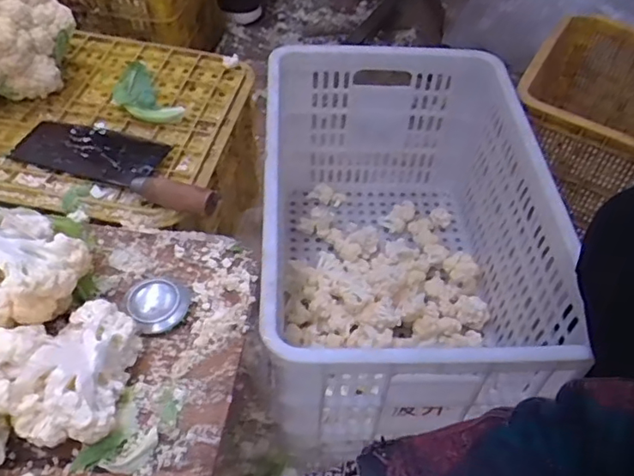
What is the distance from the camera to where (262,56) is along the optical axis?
148.6cm

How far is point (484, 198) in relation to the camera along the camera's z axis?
953mm

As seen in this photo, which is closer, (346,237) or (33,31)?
(33,31)

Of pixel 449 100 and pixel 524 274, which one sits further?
pixel 449 100

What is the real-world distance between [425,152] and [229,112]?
0.449 m

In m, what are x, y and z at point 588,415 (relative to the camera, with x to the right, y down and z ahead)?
(0.163, 0.106, 0.340)

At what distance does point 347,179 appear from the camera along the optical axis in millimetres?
1116

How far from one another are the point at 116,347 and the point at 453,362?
309mm

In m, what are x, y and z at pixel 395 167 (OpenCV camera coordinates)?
(0.152, -0.137, 1.108)

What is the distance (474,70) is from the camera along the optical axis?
37.79 inches

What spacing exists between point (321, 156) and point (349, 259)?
8.86 inches

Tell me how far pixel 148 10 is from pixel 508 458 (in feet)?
3.612

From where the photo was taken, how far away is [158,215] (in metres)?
0.652

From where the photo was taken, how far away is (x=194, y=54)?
0.872 metres

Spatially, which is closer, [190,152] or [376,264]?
[190,152]

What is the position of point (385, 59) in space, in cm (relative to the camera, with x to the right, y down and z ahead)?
(11.2, -29.0, 93.1)

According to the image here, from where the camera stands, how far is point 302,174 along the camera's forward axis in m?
1.096

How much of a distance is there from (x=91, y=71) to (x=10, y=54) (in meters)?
0.138

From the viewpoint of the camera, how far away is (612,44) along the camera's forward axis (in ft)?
3.948

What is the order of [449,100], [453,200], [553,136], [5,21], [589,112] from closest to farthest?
[5,21], [553,136], [449,100], [453,200], [589,112]

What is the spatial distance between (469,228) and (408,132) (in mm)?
209

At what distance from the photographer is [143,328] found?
546 mm

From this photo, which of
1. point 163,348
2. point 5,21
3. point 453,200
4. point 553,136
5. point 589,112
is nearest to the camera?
point 163,348
